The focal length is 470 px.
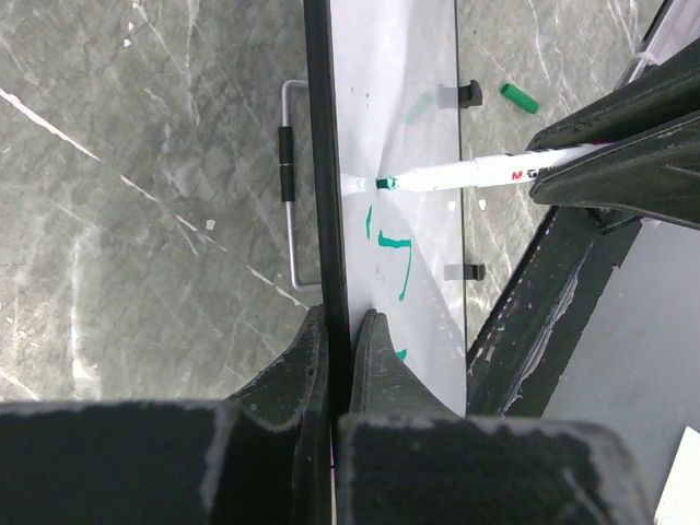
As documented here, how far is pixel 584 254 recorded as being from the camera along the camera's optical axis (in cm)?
49.8

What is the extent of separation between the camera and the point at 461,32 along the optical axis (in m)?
0.409

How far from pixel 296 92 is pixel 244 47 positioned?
0.149 ft

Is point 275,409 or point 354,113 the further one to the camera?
point 354,113

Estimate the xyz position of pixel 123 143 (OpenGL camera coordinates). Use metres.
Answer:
(-0.141, 0.074, -0.299)

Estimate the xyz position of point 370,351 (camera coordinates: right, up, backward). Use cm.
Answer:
(0.5, -2.0, -10.7)

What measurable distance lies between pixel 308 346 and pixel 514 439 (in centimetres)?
8.0

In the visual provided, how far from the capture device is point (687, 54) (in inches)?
5.06

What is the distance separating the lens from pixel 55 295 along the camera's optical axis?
11.37 inches

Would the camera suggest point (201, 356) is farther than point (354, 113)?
Yes

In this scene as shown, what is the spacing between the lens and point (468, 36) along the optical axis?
0.414 meters

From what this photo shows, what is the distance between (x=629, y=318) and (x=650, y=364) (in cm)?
8.0

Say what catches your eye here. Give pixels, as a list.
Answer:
- wire handle (288, 186)

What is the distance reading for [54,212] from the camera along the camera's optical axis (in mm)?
286

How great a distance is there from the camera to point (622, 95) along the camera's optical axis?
0.454ft

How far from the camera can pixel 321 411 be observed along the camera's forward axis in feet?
0.244

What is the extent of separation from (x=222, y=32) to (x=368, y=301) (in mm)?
262
